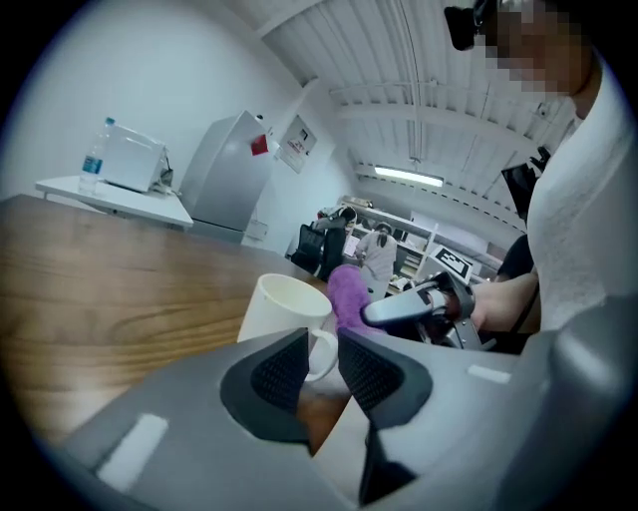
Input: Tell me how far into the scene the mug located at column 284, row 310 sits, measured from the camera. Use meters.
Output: 0.114 m
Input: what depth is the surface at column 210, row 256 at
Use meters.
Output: 0.342 m
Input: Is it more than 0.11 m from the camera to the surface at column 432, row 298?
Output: yes
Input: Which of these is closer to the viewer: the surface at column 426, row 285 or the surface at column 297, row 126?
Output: the surface at column 426, row 285
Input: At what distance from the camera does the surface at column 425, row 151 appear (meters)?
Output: 1.963 m
